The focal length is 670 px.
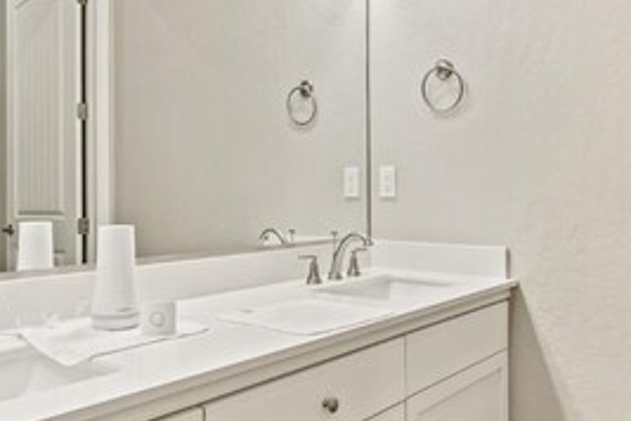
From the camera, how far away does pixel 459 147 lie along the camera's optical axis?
207cm

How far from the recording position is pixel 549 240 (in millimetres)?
1903

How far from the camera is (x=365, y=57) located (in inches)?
89.3

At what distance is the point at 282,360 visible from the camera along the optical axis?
1.16 metres

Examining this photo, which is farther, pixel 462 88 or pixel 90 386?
pixel 462 88

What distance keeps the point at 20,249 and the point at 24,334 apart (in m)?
0.19

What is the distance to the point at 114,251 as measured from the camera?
1321 millimetres

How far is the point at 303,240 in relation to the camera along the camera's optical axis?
210cm

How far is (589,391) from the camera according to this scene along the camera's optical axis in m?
1.85

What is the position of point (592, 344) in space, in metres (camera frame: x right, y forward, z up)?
(0.76, 1.84, -0.36)

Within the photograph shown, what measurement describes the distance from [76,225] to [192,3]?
65cm

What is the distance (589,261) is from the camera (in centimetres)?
184

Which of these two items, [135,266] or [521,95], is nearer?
[135,266]

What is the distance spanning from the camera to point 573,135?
72.7 inches

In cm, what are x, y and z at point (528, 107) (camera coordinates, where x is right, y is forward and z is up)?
(62, 193, 30)

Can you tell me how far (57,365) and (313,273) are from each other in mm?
951

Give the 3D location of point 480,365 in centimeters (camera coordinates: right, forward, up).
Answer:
(45, 182, -42)

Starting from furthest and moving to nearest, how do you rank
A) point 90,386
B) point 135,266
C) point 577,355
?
point 577,355 → point 135,266 → point 90,386

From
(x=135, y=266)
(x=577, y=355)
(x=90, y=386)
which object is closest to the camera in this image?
(x=90, y=386)

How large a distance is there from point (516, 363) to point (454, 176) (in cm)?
59

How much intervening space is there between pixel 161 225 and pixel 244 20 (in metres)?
0.65

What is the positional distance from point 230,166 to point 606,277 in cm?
106
